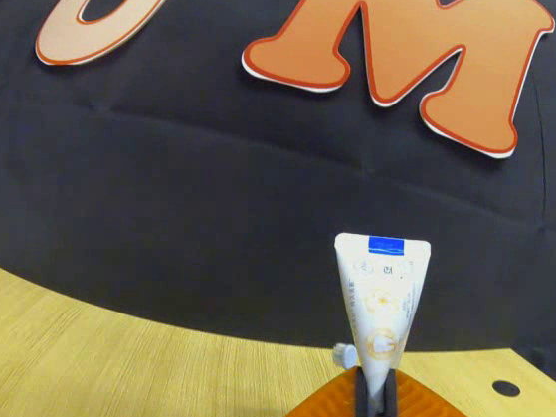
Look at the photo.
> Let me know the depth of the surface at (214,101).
It's about 14.1in away.
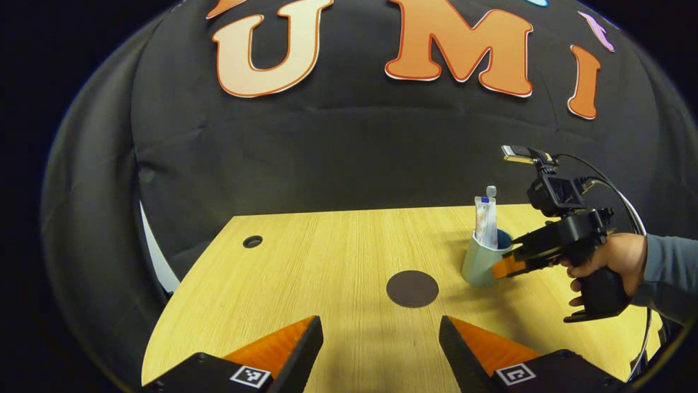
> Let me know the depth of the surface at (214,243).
It's about 21.6in away.
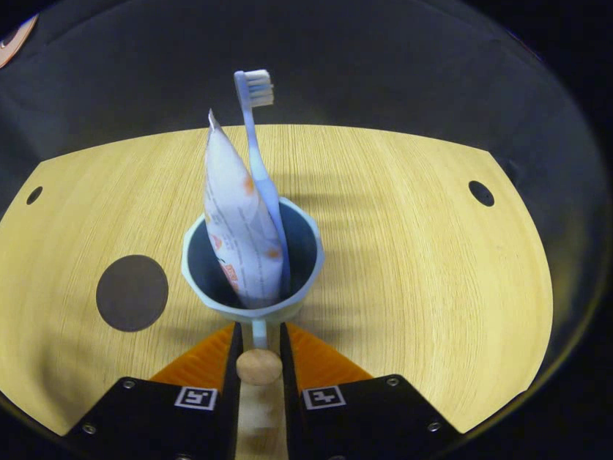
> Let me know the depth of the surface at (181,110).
It's about 11.2in away.
